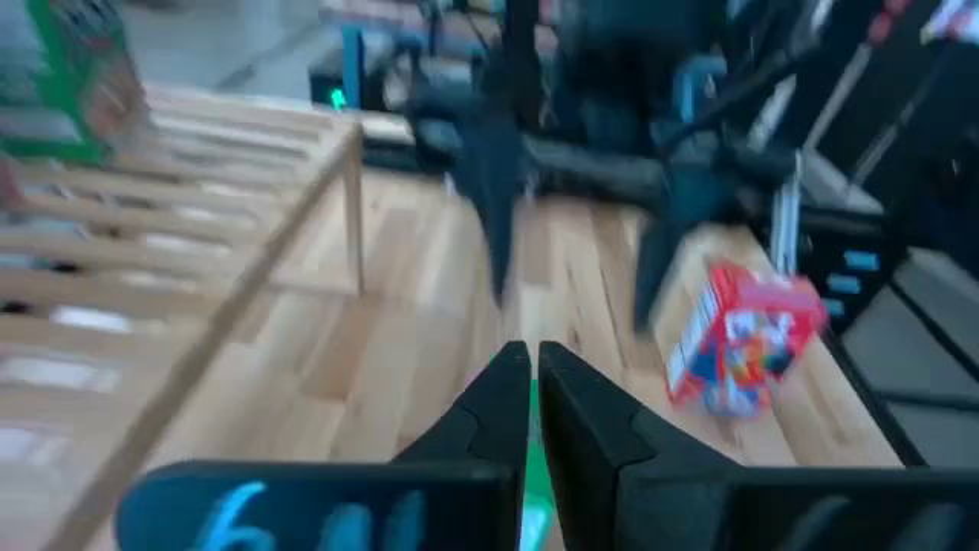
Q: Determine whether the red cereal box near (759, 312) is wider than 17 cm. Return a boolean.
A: false
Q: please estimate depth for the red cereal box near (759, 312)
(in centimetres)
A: about 35.0 cm
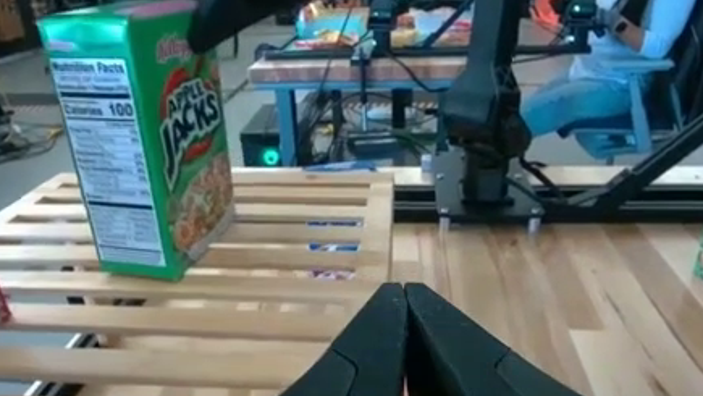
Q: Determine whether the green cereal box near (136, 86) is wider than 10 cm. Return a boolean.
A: false
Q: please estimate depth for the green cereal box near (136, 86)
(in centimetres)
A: about 21.9 cm
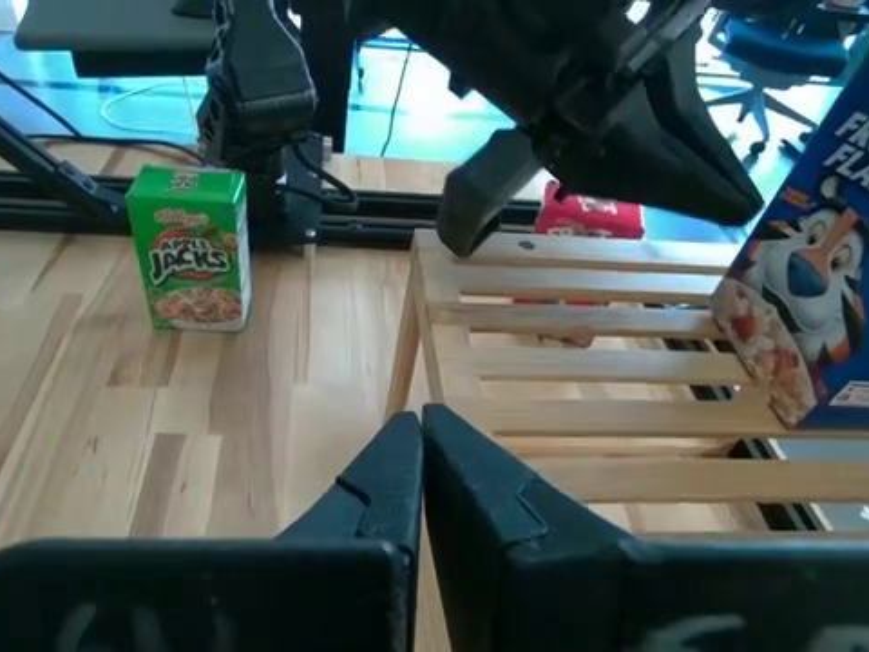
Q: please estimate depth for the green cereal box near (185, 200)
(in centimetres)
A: about 38.8 cm
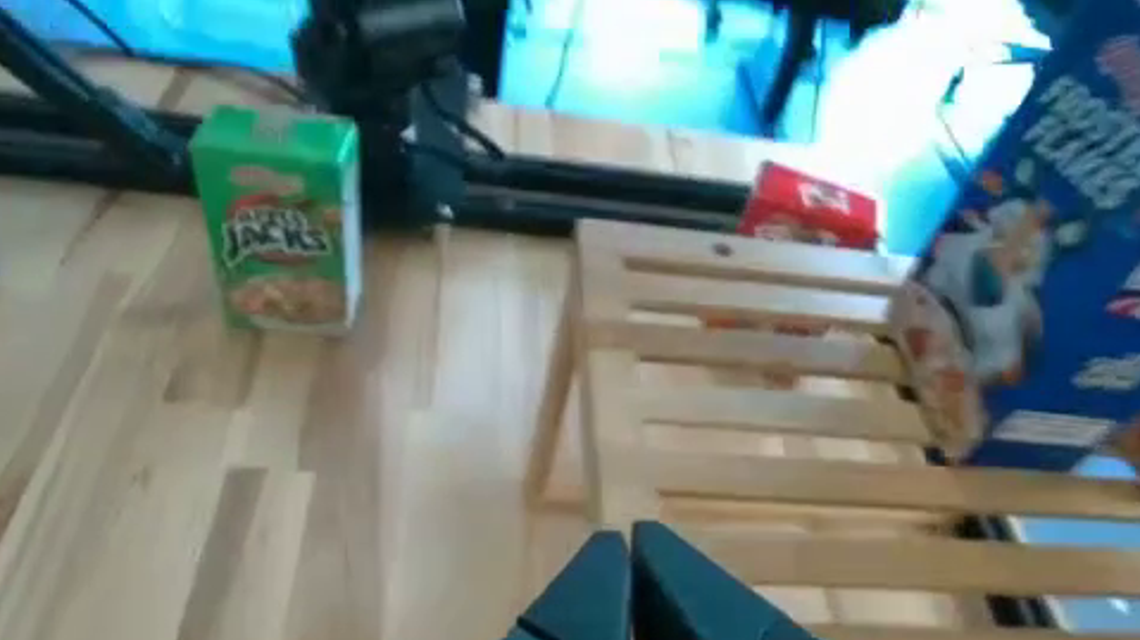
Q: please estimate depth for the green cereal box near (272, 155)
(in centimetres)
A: about 37.3 cm
